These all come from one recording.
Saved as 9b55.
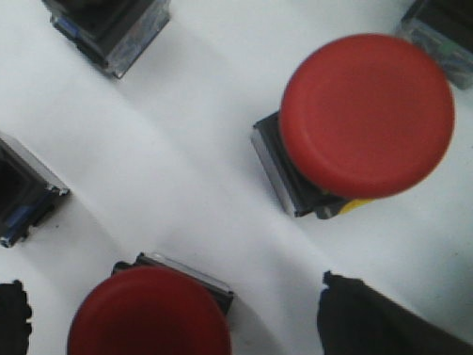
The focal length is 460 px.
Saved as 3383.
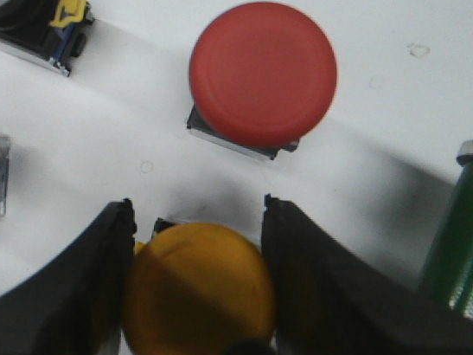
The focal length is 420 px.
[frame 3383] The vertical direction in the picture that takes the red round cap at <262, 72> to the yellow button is down.
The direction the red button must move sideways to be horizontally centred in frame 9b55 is left.
